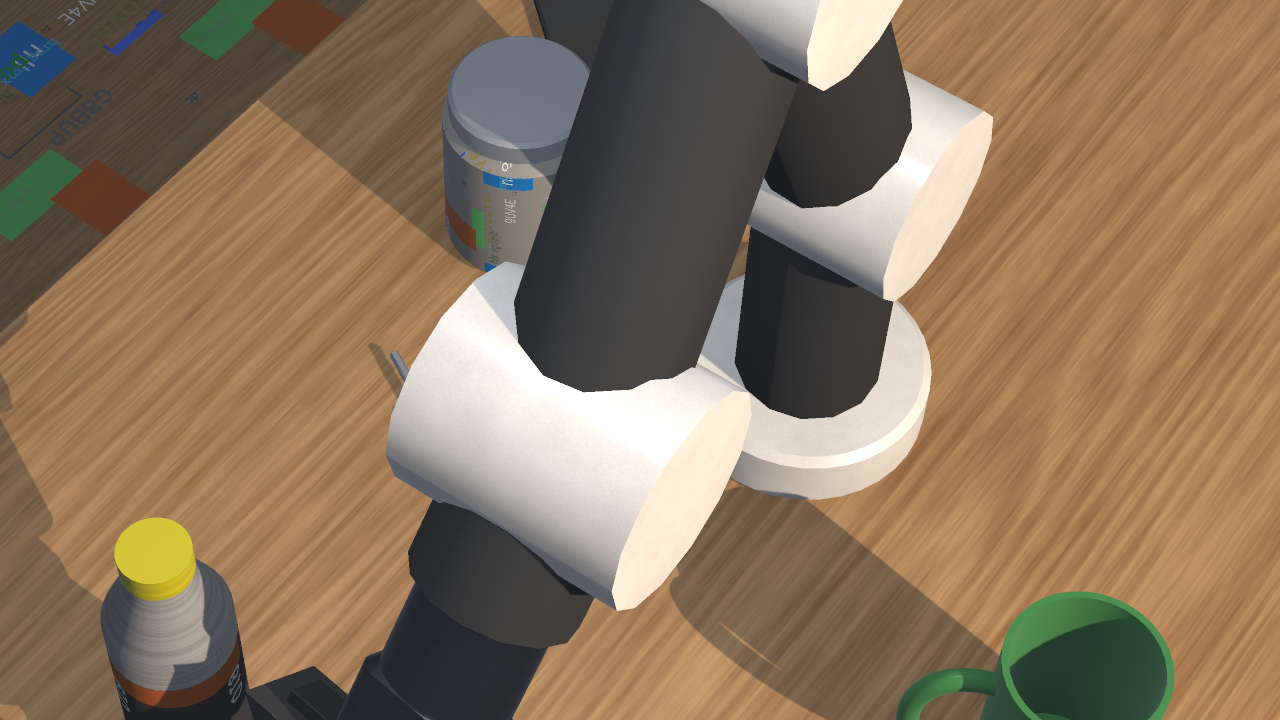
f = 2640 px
### how about the jar at pixel <506, 143>, is it farther than 2 m from the camera
Yes or no?
no

### how about the bottle at pixel <172, 630>, is it farther than 0.7 m from the camera
Yes or no?
yes

### how about the surface at <229, 703>, is it farther than 3 m from the camera
Yes or no?
no

### how about the surface at <359, 10>, is it farther than 1.9 m from the camera
Yes or no?
no

